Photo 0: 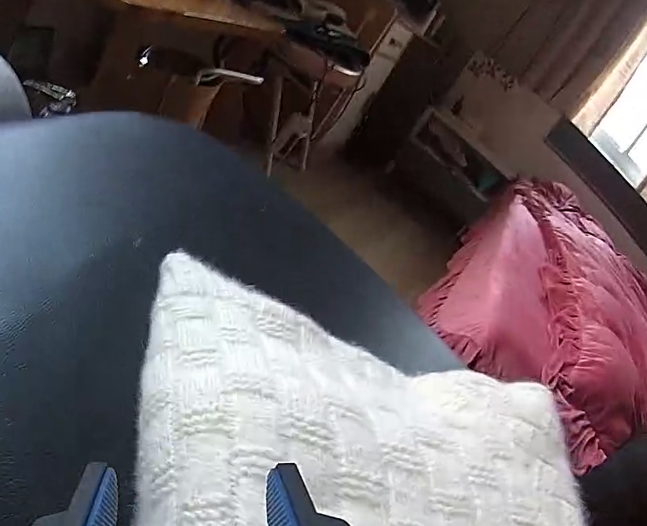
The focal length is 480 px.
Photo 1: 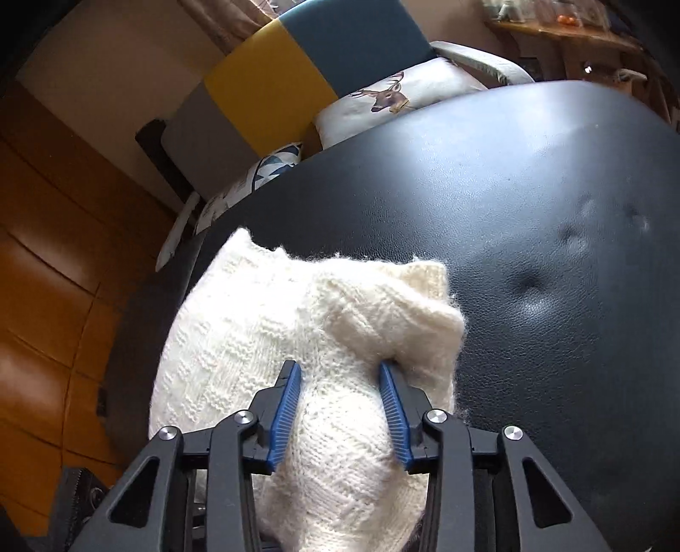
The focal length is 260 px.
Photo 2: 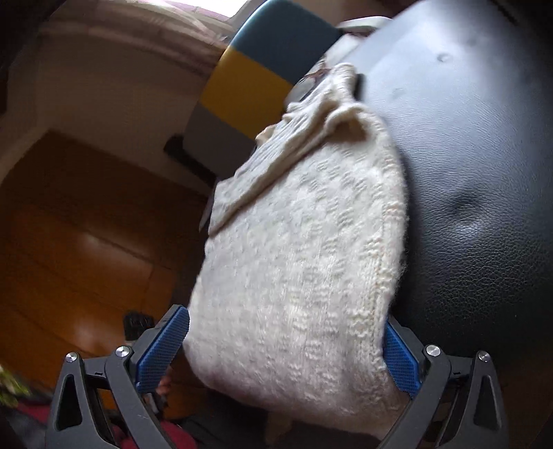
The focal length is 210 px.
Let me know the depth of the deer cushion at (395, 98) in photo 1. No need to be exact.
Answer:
It's 2 feet away.
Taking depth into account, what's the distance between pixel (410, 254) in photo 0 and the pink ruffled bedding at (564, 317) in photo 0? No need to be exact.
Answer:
I get 4 feet.
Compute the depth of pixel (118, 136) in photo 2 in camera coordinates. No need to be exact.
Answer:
4 feet.
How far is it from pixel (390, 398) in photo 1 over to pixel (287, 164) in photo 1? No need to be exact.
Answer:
roughly 3 feet
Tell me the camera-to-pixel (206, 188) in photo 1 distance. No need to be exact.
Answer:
The camera is 4 feet from pixel (206, 188) in photo 1.
